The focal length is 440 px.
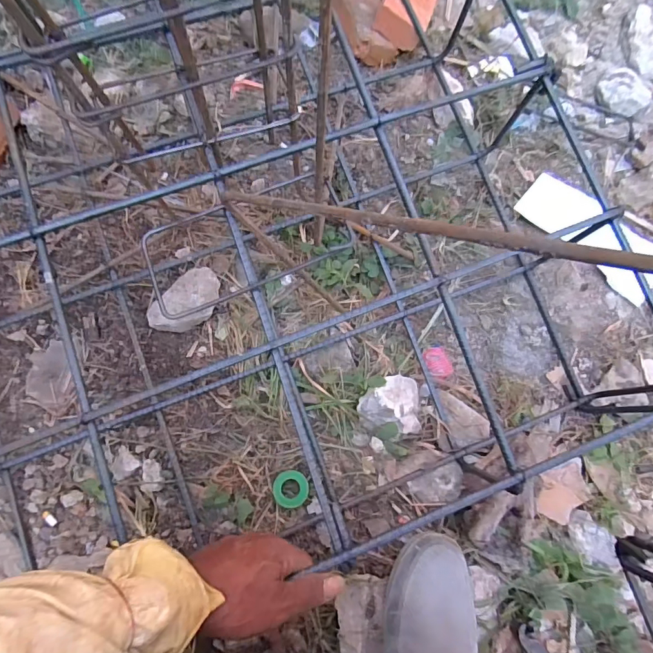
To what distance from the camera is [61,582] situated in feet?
0.854

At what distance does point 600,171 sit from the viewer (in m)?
0.702

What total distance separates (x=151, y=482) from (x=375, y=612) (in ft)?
1.024

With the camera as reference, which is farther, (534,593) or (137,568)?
(534,593)

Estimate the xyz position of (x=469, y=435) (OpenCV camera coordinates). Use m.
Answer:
(0.193, 0.147, 0.589)

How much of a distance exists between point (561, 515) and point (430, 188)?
49.7 centimetres

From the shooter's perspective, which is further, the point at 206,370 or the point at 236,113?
the point at 236,113

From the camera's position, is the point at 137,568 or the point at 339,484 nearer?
the point at 137,568

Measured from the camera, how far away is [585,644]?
1.676 ft

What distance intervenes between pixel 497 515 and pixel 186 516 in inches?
14.95

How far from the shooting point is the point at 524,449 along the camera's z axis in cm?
57.2

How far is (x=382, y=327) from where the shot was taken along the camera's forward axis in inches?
24.90

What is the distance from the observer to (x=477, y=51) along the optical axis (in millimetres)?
770

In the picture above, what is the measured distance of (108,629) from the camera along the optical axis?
0.833 ft

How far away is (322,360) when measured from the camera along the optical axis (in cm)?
59.5

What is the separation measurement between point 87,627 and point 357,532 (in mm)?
368

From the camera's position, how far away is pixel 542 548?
21.41 inches

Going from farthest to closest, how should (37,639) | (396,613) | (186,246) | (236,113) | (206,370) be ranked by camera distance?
(236,113), (186,246), (396,613), (206,370), (37,639)

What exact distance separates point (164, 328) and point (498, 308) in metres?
0.474

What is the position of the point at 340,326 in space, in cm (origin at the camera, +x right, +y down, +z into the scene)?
(2.0, 0.0, 62.2)

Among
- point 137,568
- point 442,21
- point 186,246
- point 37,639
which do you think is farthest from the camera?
point 442,21

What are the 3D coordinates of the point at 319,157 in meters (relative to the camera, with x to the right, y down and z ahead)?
(-0.006, -0.158, 0.410)

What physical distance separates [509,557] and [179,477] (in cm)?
41.9
